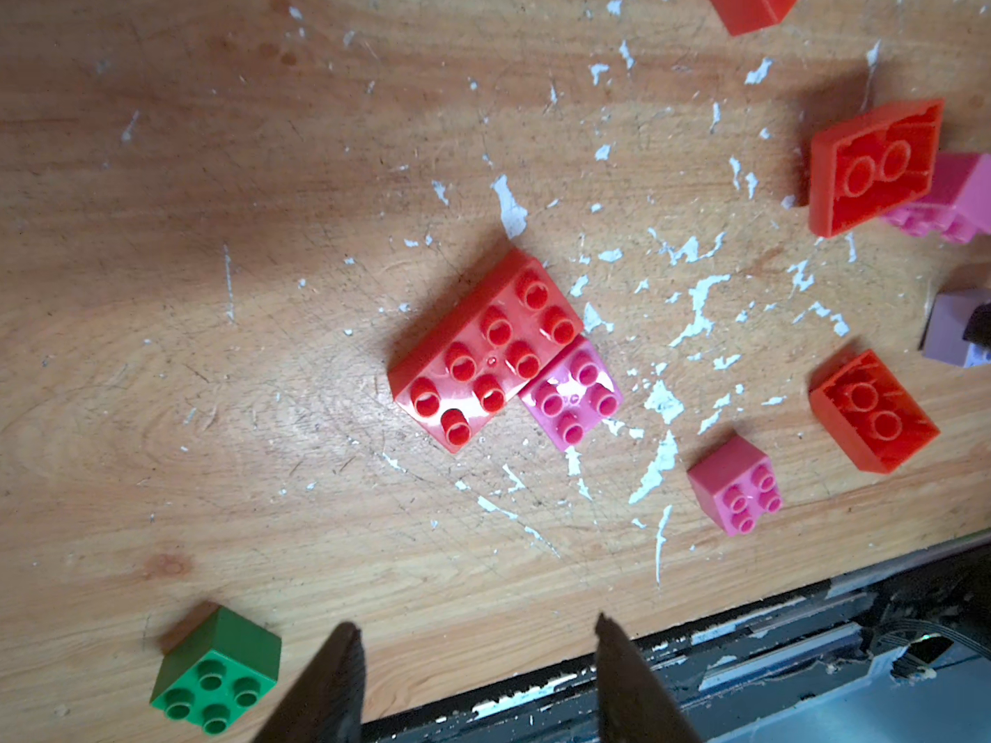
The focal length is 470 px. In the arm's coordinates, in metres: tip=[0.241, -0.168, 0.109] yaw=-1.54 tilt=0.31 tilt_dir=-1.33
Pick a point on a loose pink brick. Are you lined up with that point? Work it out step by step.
Loose pink brick: at (736, 483)
Where the gripper would land: (396, 422)
Offset right in the picture ~ 0.151 m
Offset up in the picture ~ -0.044 m
Picture right, in the arm's axes = (cos(yaw), sin(yaw)) = (cos(-1.54), sin(-1.54)) = (0.031, -1.000)
Picture up, in the arm's axes = (-sin(yaw), cos(yaw)) = (1.000, 0.031)
Move = offset right * picture right + offset up * picture up = 0.151 * (0.031, -1.000) + (-0.044) * (1.000, 0.031) = (-0.039, -0.152) m
New position = tip + move = (0.241, -0.168) + (-0.039, -0.152) = (0.202, -0.320) m
Distance to move = sqrt((-0.039)**2 + (-0.152)**2) = 0.157 m
Lined up (within 0.02 m)? 0.157 >= 0.02, so no
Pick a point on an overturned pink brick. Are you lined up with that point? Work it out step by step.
Overturned pink brick: at (961, 200)
Where the gripper would land: (396, 422)
Offset right in the picture ~ 0.209 m
Offset up in the picture ~ 0.071 m
Picture right, in the arm's axes = (cos(yaw), sin(yaw)) = (cos(-1.54), sin(-1.54)) = (0.031, -1.000)
Picture up, in the arm's axes = (-sin(yaw), cos(yaw)) = (1.000, 0.031)
Move = offset right * picture right + offset up * picture up = 0.209 * (0.031, -1.000) + 0.071 * (1.000, 0.031) = (0.077, -0.207) m
New position = tip + move = (0.241, -0.168) + (0.077, -0.207) = (0.318, -0.375) m
Distance to move = sqrt(0.077**2 + (-0.207)**2) = 0.221 m
Lined up (within 0.02 m)? 0.221 >= 0.02, so no
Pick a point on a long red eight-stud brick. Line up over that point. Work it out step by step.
Long red eight-stud brick: at (473, 352)
Where the gripper would land: (396, 422)
Offset right in the picture ~ 0.025 m
Offset up in the picture ~ 0.030 m
Picture right, in the arm's axes = (cos(yaw), sin(yaw)) = (cos(-1.54), sin(-1.54)) = (0.031, -1.000)
Picture up, in the arm's axes = (-sin(yaw), cos(yaw)) = (1.000, 0.031)
Move = offset right * picture right + offset up * picture up = 0.025 * (0.031, -1.000) + 0.030 * (1.000, 0.031) = (0.031, -0.024) m
New position = tip + move = (0.241, -0.168) + (0.031, -0.024) = (0.272, -0.192) m
Distance to move = sqrt(0.031**2 + (-0.024)**2) = 0.039 m
Lined up before moving (within 0.02 m)? 0.039 >= 0.02, so no
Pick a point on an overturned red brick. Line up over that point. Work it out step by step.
Overturned red brick: at (875, 166)
Where the gripper would land: (396, 422)
Offset right in the picture ~ 0.173 m
Offset up in the picture ~ 0.082 m
Picture right, in the arm's axes = (cos(yaw), sin(yaw)) = (cos(-1.54), sin(-1.54)) = (0.031, -1.000)
Picture up, in the arm's axes = (-sin(yaw), cos(yaw)) = (1.000, 0.031)
Move = offset right * picture right + offset up * picture up = 0.173 * (0.031, -1.000) + 0.082 * (1.000, 0.031) = (0.087, -0.170) m
New position = tip + move = (0.241, -0.168) + (0.087, -0.170) = (0.328, -0.338) m
Distance to move = sqrt(0.087**2 + (-0.170)**2) = 0.191 m
Lined up before moving (within 0.02 m)? 0.191 >= 0.02, so no
